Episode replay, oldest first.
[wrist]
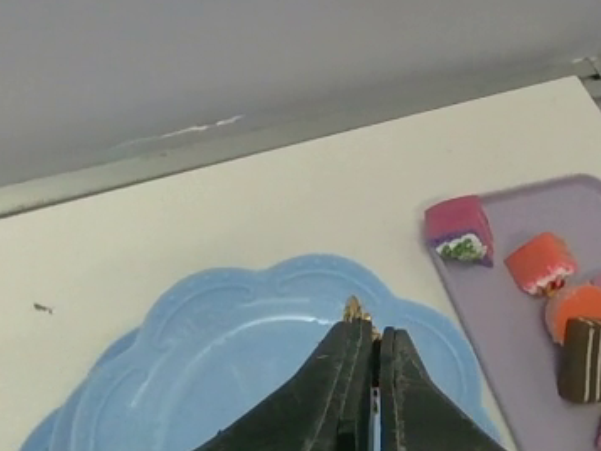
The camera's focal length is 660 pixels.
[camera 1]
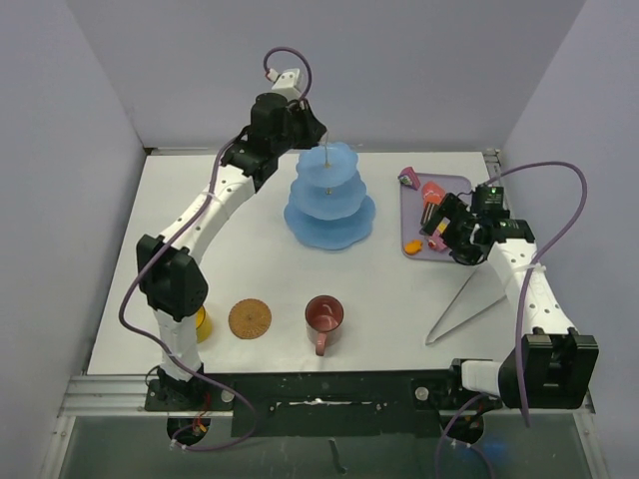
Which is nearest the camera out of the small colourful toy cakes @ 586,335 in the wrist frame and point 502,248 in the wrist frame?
small colourful toy cakes @ 586,335 in the wrist frame
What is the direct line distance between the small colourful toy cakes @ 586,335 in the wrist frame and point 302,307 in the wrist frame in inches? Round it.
9
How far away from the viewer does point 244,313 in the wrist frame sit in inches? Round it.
19
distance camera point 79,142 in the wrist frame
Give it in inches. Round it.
20
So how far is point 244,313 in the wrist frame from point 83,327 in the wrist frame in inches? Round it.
4
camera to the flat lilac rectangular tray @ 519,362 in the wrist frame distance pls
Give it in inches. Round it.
20
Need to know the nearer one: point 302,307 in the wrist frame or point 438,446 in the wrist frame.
point 438,446 in the wrist frame
